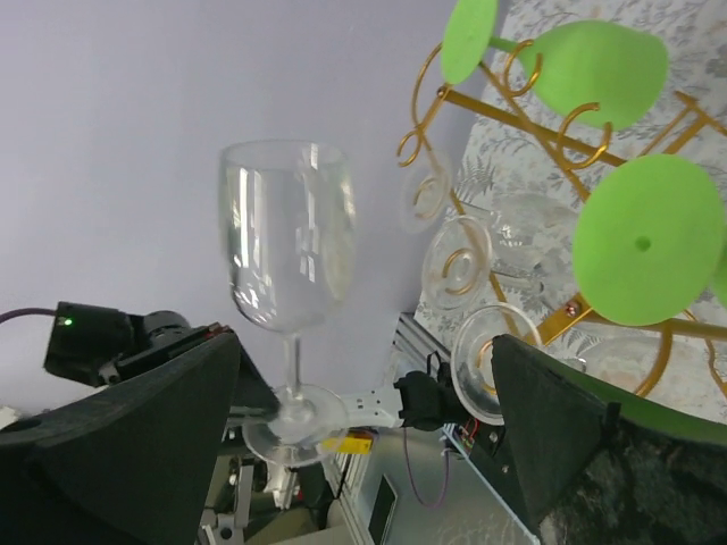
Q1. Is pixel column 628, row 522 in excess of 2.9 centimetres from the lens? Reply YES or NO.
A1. YES

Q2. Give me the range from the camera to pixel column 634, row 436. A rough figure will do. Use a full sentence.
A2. The image puts pixel column 634, row 436 at a depth of 7 centimetres.

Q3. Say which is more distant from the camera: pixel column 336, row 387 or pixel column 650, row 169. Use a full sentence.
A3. In this photo, of pixel column 336, row 387 and pixel column 650, row 169, the more distant one is pixel column 336, row 387.

